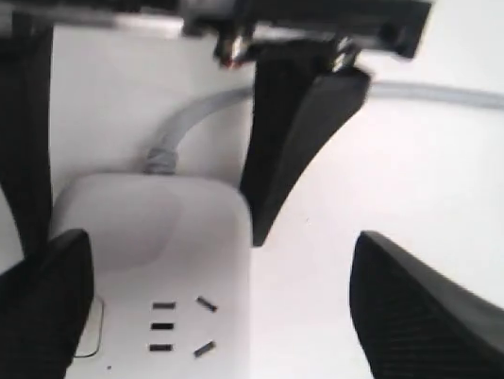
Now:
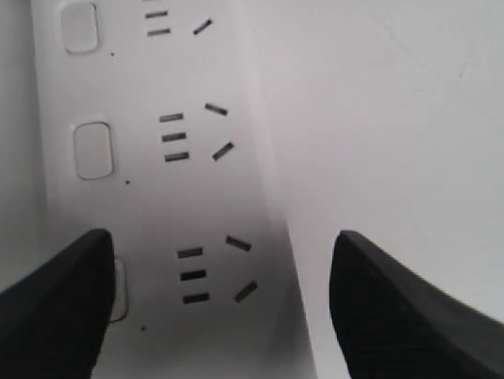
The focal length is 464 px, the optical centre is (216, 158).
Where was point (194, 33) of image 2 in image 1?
[198, 352]
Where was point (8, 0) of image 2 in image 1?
[9, 236]
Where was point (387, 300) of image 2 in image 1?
on the gripper
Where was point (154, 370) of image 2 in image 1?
out of view
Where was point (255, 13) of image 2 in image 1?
[252, 300]
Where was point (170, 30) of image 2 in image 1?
[175, 344]
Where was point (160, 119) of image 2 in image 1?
out of view
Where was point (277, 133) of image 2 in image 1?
out of view
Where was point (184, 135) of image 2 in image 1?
out of view
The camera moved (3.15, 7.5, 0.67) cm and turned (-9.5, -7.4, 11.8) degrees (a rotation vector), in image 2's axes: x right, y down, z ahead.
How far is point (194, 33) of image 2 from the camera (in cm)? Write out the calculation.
Match in image 1: (198, 352)
Lens distortion: small
With the camera's turn undone = (198, 352) rotated by (9.5, 7.4, -11.8) degrees = (288, 262)
Shift in y = 262 - 33 = 229 px
Pixels from centre = 262 - 158 = 104 px
Depth = (focal length * move down - pixels from centre * move ahead) / shift = (464 * 7.5 - 104 * 0.67) / 229 = (3480 - 69.68) / 229 = 3410.32 / 229 = 14.9 cm
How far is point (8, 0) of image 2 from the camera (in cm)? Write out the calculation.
Match in image 1: (9, 236)
Lens distortion: small
With the camera's turn undone = (9, 236) rotated by (9.5, 7.4, -11.8) degrees = (91, 189)
Shift in y = 189 - 0 = 189 px
Pixels from centre = 189 - 158 = 31 px
Depth = (focal length * move down - pixels from centre * move ahead) / shift = (464 * 7.5 - 31 * 0.67) / 189 = (3480 - 20.77) / 189 = 3459.23 / 189 = 18.3 cm
